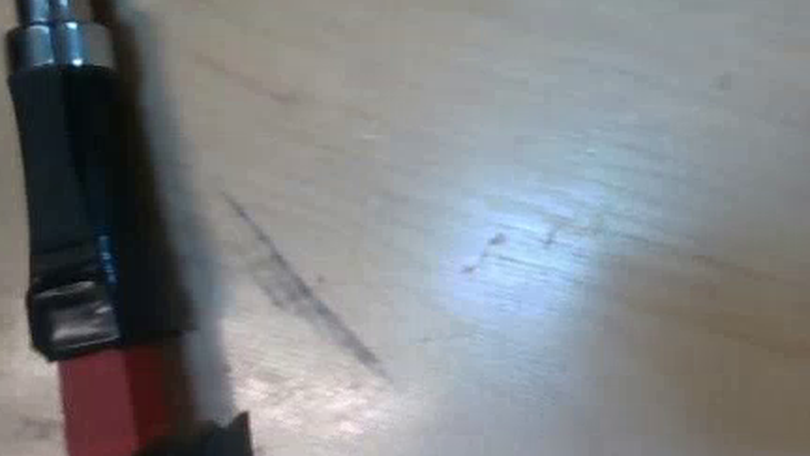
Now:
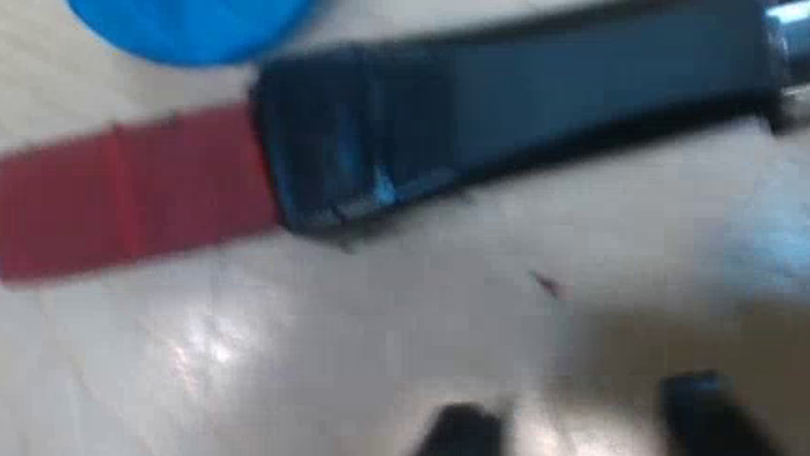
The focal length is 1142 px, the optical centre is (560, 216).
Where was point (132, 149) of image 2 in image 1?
out of view
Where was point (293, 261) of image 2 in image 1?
out of view
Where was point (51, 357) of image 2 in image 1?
out of view
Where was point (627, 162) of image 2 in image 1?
out of view
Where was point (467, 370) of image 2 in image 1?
out of view
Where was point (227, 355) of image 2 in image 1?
out of view
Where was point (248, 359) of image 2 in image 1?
out of view
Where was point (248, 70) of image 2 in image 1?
out of view
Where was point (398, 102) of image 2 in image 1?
out of view
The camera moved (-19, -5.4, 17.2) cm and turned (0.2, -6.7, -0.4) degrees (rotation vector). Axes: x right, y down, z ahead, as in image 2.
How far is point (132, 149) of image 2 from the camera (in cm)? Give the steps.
Match in image 1: out of view, so can't triangulate
Depth ≈ 16.4 cm
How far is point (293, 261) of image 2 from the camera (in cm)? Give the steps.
Match in image 1: out of view, so can't triangulate
Depth ≈ 18.9 cm
